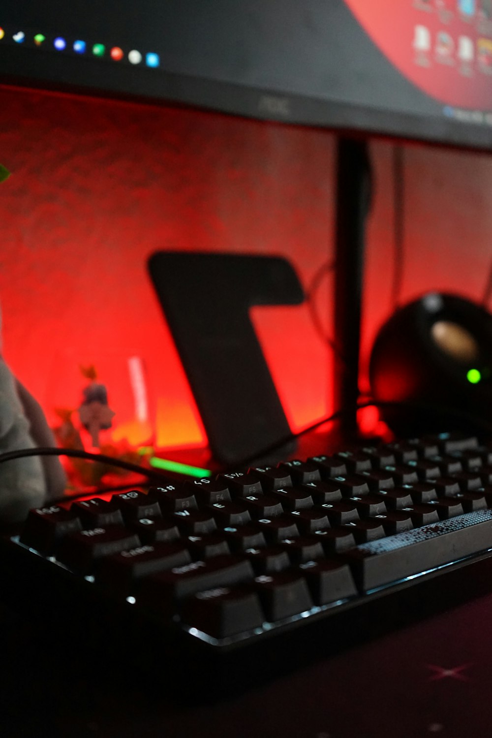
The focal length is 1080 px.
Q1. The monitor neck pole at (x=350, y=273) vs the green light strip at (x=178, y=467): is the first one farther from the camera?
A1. Yep

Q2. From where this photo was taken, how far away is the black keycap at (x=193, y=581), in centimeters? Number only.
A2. 31.8

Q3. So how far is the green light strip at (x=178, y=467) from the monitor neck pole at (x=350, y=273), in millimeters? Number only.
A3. 192

